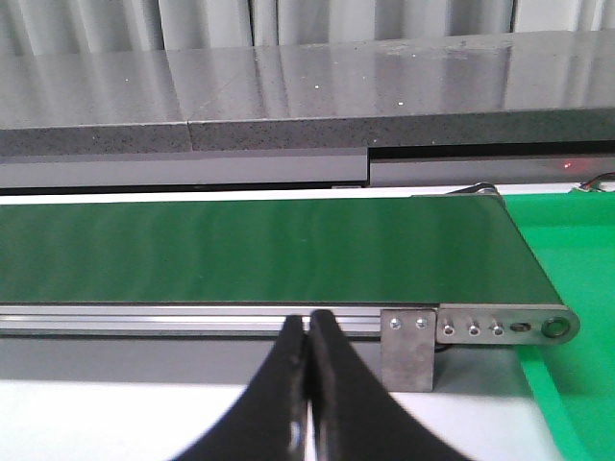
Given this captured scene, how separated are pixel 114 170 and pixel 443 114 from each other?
0.421m

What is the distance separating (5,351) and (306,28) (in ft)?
3.194

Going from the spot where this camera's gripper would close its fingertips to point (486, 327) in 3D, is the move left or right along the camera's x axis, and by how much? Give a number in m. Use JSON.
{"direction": "right", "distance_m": 0.104}

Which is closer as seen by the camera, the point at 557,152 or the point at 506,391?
the point at 506,391

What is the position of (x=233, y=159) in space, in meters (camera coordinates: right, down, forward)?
(-0.099, -0.078, 0.602)

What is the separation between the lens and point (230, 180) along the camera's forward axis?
0.617 meters

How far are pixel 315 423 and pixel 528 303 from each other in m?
0.226

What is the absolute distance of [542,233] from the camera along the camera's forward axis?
47.0 cm

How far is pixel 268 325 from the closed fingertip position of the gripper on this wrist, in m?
0.198

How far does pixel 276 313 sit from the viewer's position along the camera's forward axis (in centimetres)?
30.4

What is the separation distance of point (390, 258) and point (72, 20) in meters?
1.163

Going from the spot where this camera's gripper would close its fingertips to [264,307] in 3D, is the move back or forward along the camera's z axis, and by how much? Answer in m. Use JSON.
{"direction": "forward", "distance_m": 0.187}

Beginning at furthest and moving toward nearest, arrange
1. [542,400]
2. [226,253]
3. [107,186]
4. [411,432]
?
[107,186], [226,253], [542,400], [411,432]

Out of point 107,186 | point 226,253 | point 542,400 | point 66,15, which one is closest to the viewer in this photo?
point 542,400

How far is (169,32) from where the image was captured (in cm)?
113.3

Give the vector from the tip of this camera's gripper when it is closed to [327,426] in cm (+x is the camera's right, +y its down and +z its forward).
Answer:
(0.2, 0.0, -4.4)

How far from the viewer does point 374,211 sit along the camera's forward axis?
0.400 m

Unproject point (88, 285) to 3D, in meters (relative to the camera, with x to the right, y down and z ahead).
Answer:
(-0.158, 0.046, 0.336)

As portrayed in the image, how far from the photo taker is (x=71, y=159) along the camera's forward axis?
0.619 m

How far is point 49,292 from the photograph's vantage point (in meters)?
0.332

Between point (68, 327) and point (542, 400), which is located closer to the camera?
point (542, 400)

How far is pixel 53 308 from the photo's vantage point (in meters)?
0.319

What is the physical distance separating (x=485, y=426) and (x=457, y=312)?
73mm

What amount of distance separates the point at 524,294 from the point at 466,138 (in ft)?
0.991

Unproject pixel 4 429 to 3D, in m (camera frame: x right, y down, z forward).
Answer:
(-0.202, 0.138, 0.311)

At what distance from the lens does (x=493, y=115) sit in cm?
53.7

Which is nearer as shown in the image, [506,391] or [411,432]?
[411,432]
